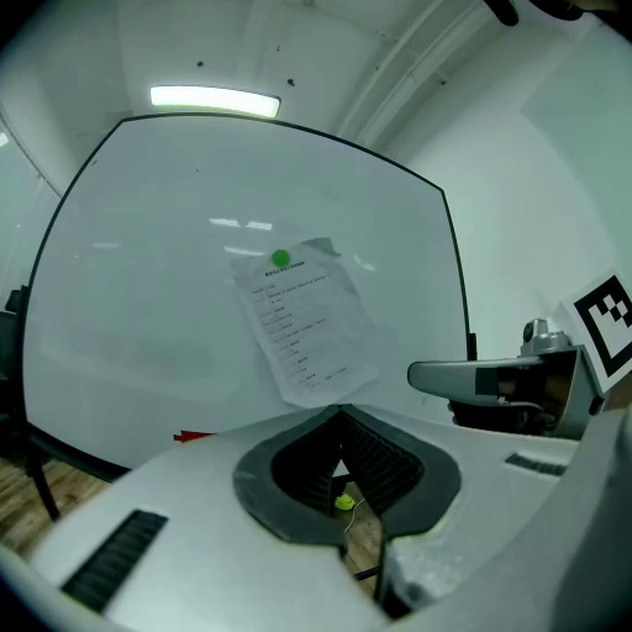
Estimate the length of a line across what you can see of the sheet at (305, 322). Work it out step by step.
True size ≈ 20.9 cm
Edge pixels: (259, 343), (360, 299)
Size in pixels = sqrt((360 - 259)^2 + (343 - 299)^2) = 110 px
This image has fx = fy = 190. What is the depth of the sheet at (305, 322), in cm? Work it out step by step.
Distance from the camera = focal length * true size / size in pixels = 190 * 20.9 / 110 = 36.1 cm
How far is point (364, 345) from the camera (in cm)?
36.6
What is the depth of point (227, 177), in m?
0.31
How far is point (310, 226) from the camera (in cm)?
36.6
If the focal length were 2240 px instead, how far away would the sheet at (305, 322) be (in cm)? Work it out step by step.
Distance from the camera = focal length * true size / size in pixels = 2240 * 20.9 / 110 = 425.6 cm
